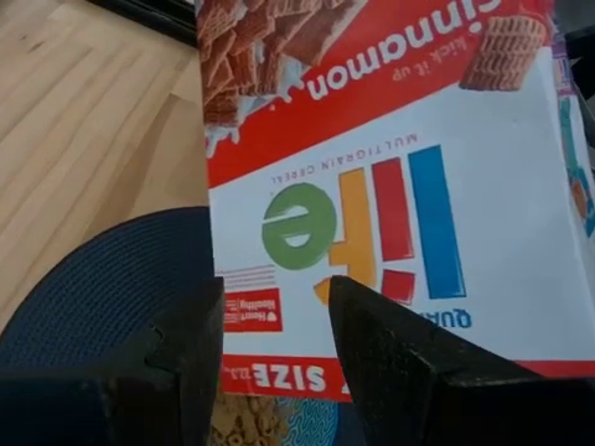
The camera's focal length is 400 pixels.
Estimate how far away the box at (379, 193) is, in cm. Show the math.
Actual size ~ 19.7 cm
Edge pixels: (211, 205), (592, 178)
Size in the image = sqrt((592 - 211)**2 + (205 - 178)**2) = 382 px
Distance = focal length * actual size / size in the image = 400 * 19.7 / 382 = 20.6 cm
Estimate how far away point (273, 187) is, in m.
0.236
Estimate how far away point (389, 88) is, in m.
0.195
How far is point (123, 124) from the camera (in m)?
0.455
